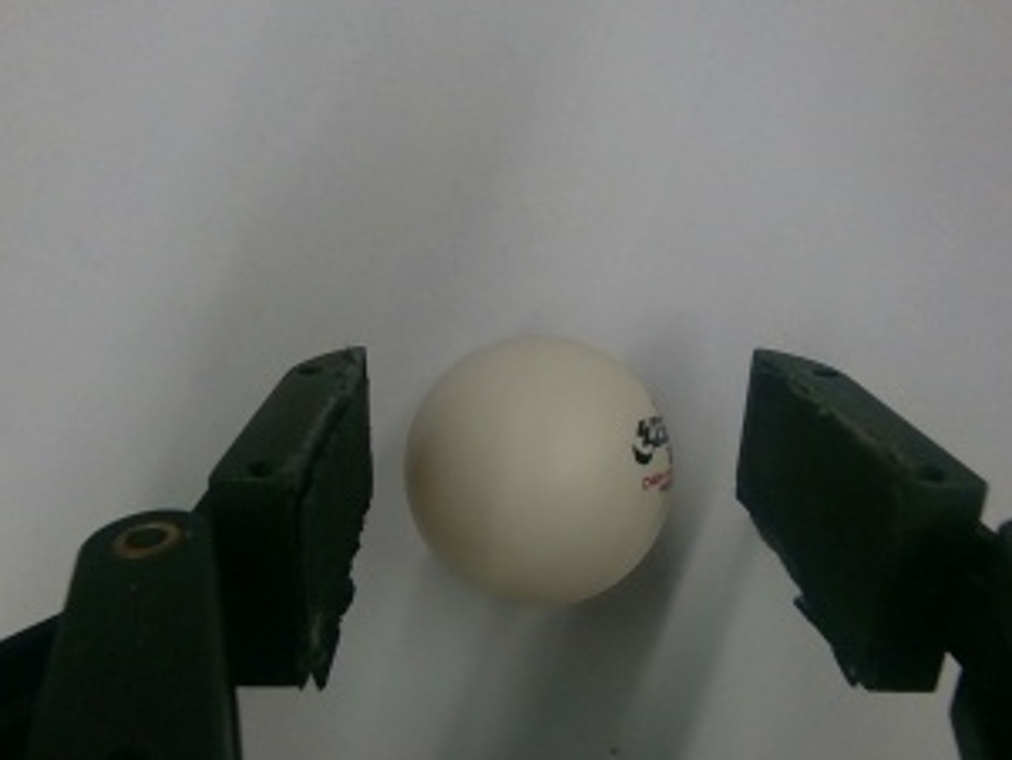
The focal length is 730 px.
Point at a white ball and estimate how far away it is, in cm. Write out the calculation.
Position in the image: (536, 448)
Edge pixels: (539, 337), (539, 600)
Apparent size = 600 - 337 = 263 px
Actual size: about 3.9 cm
Depth = focal length * actual size / apparent size = 730 * 3.9 / 263 = 10.8 cm
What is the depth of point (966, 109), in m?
0.14
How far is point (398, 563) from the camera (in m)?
0.14
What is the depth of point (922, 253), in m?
0.14
